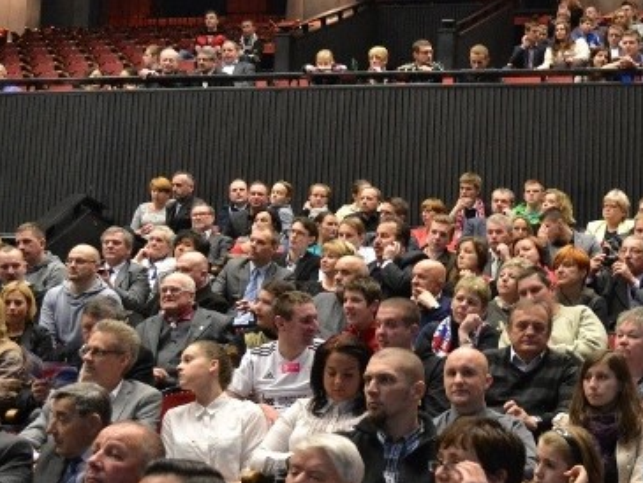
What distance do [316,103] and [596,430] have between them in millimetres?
6975

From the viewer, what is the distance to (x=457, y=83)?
35.7 feet

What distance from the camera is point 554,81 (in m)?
10.7

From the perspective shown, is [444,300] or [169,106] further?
[169,106]

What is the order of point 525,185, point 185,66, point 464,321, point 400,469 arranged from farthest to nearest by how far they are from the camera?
1. point 185,66
2. point 525,185
3. point 464,321
4. point 400,469

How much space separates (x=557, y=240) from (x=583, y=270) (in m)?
1.38

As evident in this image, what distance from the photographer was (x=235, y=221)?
32.8 ft

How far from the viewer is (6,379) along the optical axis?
619 cm

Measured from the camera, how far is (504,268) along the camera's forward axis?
642 cm

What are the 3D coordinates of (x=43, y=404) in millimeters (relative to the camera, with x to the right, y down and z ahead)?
(-1171, 692, 6062)

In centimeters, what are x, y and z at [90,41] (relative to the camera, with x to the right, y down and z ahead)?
(-253, -221, 1594)

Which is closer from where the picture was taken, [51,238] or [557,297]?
[557,297]

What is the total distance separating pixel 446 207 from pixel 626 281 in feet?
10.7

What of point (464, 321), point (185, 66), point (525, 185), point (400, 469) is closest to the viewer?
point (400, 469)

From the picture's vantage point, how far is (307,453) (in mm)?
3335

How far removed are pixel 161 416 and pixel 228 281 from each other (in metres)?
2.91

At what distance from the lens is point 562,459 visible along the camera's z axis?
12.1 feet

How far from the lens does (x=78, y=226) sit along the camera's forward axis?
11030 mm

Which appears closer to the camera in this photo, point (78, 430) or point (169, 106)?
point (78, 430)

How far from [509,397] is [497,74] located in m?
5.71

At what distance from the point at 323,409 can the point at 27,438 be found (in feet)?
3.98

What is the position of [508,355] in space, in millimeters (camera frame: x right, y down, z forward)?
(739, 450, 5504)

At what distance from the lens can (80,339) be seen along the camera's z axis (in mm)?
7188
